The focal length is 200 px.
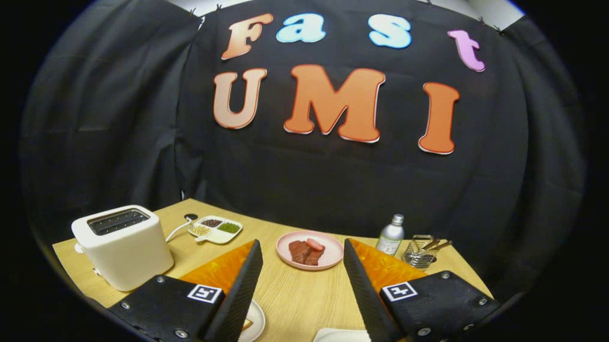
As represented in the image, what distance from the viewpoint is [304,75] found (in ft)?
2.349

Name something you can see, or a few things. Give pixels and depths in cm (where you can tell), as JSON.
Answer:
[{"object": "wooden table", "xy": [292, 299], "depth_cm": 34.2}, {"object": "pink plate", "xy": [309, 250], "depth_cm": 51.3}, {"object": "wire holder", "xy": [421, 250]}, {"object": "white toaster", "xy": [122, 244]}, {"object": "white plate", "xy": [257, 320]}, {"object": "small bottle", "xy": [391, 236], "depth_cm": 41.8}]

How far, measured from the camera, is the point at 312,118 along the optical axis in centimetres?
74.9

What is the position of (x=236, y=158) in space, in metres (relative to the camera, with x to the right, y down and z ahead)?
(-0.329, -0.068, 0.918)

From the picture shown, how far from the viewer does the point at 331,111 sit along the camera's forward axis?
2.347 feet

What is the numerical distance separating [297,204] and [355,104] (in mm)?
530

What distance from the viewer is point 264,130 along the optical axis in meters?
0.833

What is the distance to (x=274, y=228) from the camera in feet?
2.279

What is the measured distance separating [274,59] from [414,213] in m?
0.969

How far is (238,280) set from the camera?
8.6 centimetres

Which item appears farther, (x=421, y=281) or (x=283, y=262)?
(x=283, y=262)

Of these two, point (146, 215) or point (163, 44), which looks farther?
point (163, 44)

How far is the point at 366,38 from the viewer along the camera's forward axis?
1.982 ft

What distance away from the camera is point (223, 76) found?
0.849 metres

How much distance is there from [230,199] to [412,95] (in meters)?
1.019

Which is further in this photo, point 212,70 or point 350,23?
point 212,70

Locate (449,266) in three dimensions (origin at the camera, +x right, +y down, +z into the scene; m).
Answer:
(0.442, 0.345, 0.409)

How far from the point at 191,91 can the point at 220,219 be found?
878 mm
